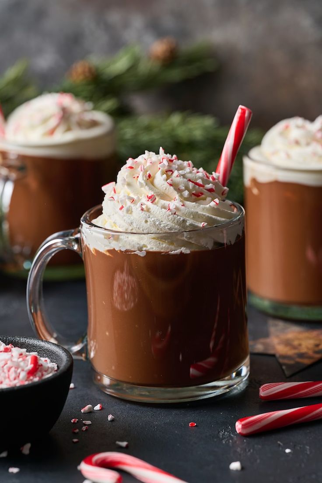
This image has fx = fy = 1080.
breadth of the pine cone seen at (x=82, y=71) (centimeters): 2
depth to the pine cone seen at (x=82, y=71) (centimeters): 85
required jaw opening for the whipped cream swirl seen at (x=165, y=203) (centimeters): 7
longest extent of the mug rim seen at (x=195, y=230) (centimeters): 8
